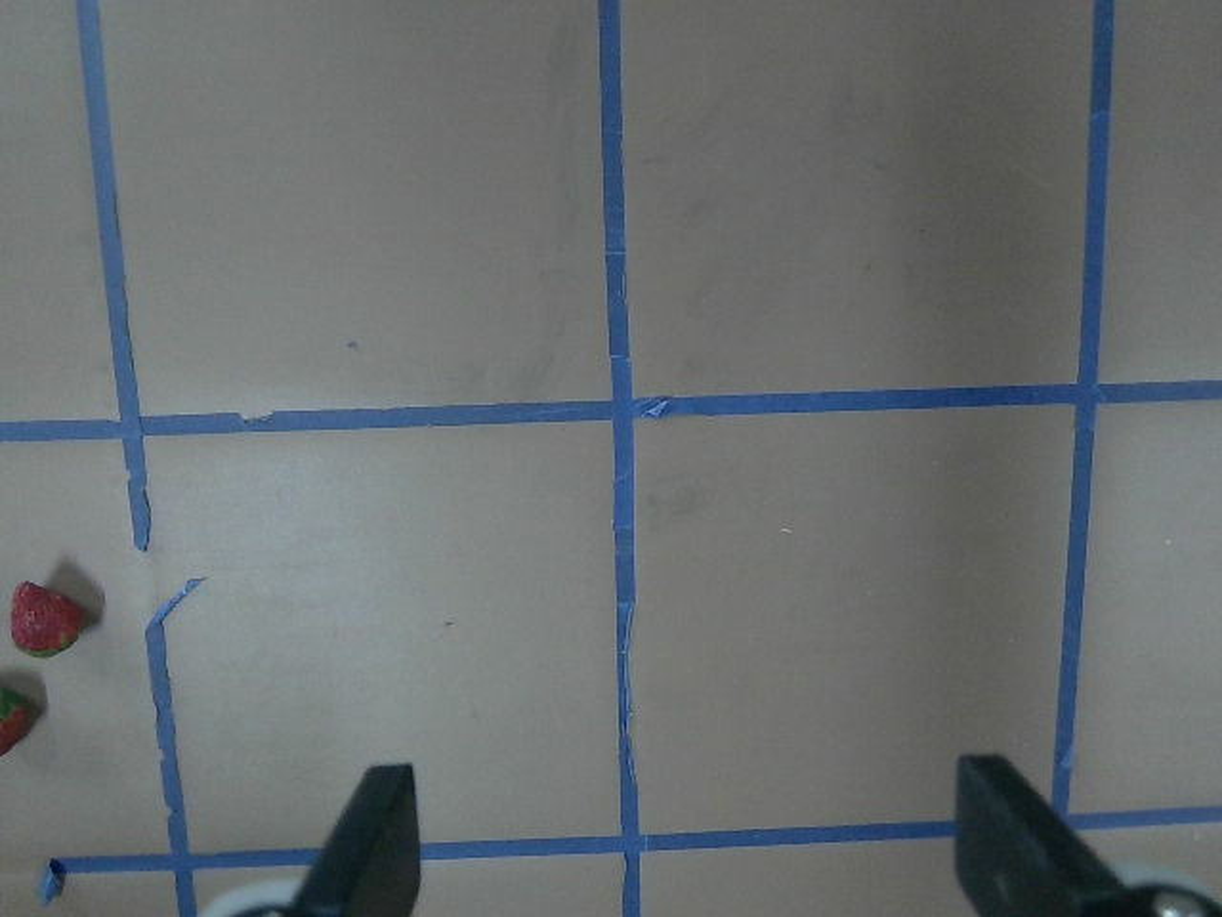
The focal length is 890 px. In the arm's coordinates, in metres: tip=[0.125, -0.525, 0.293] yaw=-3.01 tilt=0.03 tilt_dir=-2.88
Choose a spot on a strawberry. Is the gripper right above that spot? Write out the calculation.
Strawberry: at (48, 621)
Going straight down, the gripper lands at: (624, 518)
Error right in the image ≈ -0.279 m
Error up in the image ≈ -0.039 m
Image right, in the arm's axes = (cos(yaw), sin(yaw)) = (cos(-3.01), sin(-3.01)) = (-0.991, -0.131)
Image up, in the arm's axes = (-sin(yaw), cos(yaw)) = (0.131, -0.991)
Move = error right × image right + error up × image up = -0.279 × (-0.991, -0.131) + (-0.039) × (0.131, -0.991) = (0.271, 0.075) m
Target = tip + move = (0.125, -0.525) + (0.271, 0.075) = (0.396, -0.450) m
Length of the move = √(0.271² + 0.075²) = 0.281 m
Lined up (within 0.02 m)? 0.281 ≥ 0.02, so no
